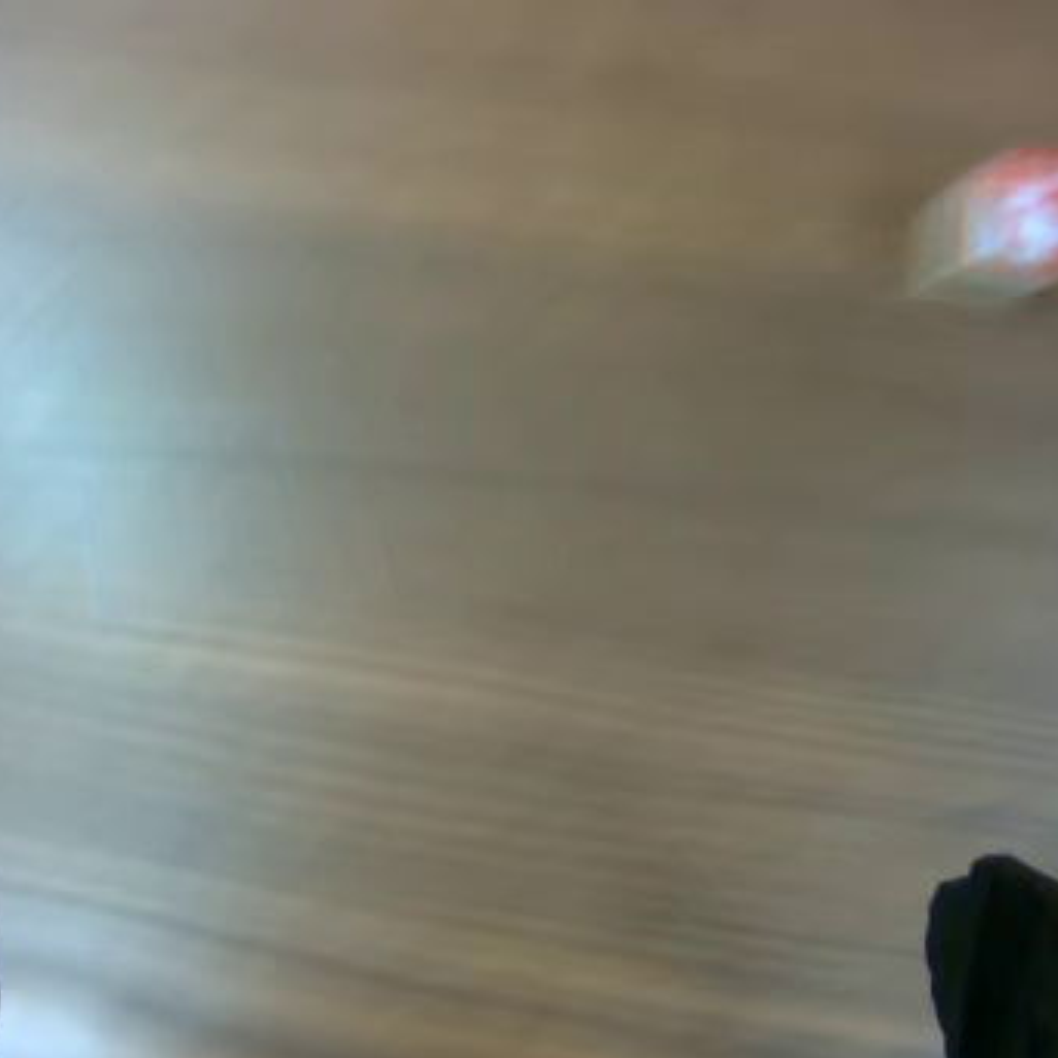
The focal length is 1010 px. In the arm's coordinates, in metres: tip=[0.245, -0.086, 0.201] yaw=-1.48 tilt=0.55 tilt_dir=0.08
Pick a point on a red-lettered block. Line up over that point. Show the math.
Red-lettered block: pixel (1013, 230)
Where the gripper would land: (466, 737)
Gap right in the image: about 0.157 m
Gap up in the image: about 0.150 m
Image right, in the arm's axes = (cos(yaw), sin(yaw)) = (cos(-1.48), sin(-1.48)) = (0.091, -0.996)
Image up, in the arm's axes = (-sin(yaw), cos(yaw)) = (0.996, 0.091)
Move = gap right * image right + gap up * image up = 0.157 * (0.091, -0.996) + 0.150 * (0.996, 0.091) = (0.164, -0.143) m
Target = tip + move = (0.245, -0.086) + (0.164, -0.143) = (0.409, -0.229) m
Distance to move = sqrt(0.164^2 + (-0.143)^2) = 0.218 m
Lined up to begin with (within 0.02 m)? 0.218 >= 0.02, so no
